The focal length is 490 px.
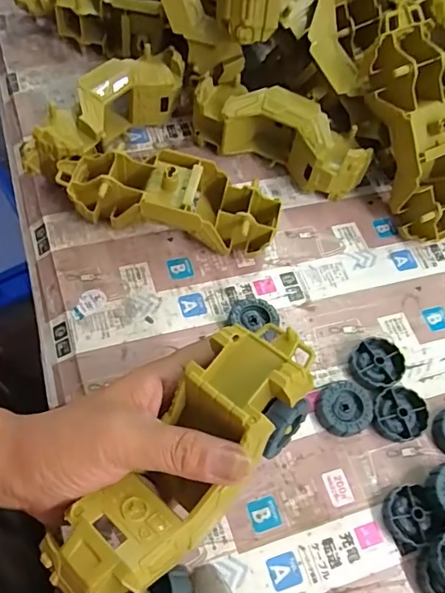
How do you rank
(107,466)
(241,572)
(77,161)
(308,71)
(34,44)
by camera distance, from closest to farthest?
(107,466) → (241,572) → (77,161) → (308,71) → (34,44)

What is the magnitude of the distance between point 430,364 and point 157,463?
0.840 ft

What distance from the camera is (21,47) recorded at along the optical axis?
53.5cm

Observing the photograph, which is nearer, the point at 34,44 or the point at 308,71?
the point at 308,71

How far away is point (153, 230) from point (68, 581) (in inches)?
11.03

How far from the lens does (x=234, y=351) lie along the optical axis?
0.843 feet

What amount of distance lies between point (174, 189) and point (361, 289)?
0.573 ft

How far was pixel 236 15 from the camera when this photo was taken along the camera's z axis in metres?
0.419

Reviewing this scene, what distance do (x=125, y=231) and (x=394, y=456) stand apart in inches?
10.86

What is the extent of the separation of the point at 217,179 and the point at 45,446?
26.3cm

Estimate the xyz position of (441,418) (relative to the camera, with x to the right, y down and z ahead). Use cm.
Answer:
(15.9, 8.9, 35.9)

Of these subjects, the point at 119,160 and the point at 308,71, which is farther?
the point at 308,71

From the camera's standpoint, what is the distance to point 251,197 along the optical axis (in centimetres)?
40.4

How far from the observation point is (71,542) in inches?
8.55

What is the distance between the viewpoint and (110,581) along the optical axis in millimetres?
209

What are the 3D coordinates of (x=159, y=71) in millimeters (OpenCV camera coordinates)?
(-57, -199, 453)

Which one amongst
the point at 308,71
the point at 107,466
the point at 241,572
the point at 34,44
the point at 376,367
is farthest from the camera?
the point at 34,44

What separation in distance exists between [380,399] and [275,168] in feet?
0.777

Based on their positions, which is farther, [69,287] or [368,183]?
[368,183]

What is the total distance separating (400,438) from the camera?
1.147 ft

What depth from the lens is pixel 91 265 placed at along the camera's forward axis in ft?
1.309

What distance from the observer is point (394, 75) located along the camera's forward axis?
0.397m

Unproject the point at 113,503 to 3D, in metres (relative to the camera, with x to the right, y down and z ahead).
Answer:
(-0.053, 0.102, 0.231)
